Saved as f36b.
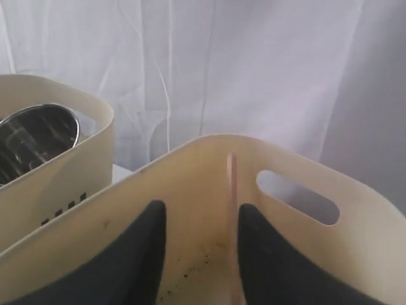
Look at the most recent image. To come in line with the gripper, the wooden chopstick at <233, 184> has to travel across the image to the left.
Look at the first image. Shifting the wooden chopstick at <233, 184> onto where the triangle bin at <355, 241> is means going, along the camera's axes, 9.0 centimeters right, 3.6 centimeters down and 5.9 centimeters back.
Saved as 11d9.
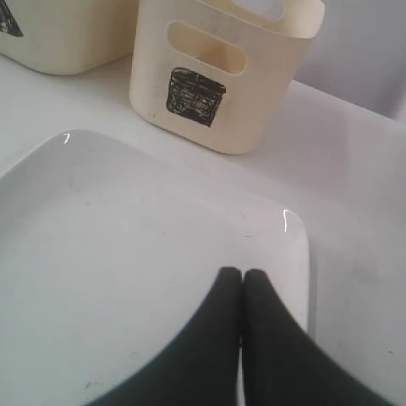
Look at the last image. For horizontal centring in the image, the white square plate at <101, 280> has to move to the right.
